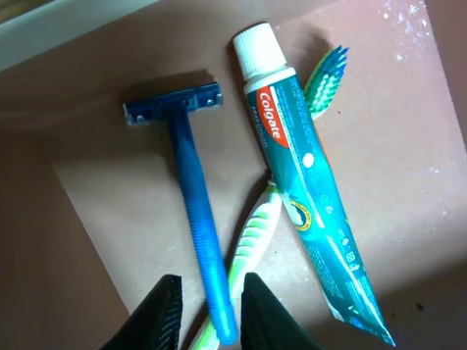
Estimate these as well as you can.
- Relative move from jaws to the blue razor at (169,107)? Give it in inches.
= left by 0.5, then up by 1.6, then forward by 2.4
- Which way in the onboard image, up or down, gets the tool pointing at the toothbrush at (322,86)?
= up
- Along the line the hand is pointing, how far ahead of the fingertips does the toothbrush at (322,86) lie? Give it in inches. Just the number.
= 2.7
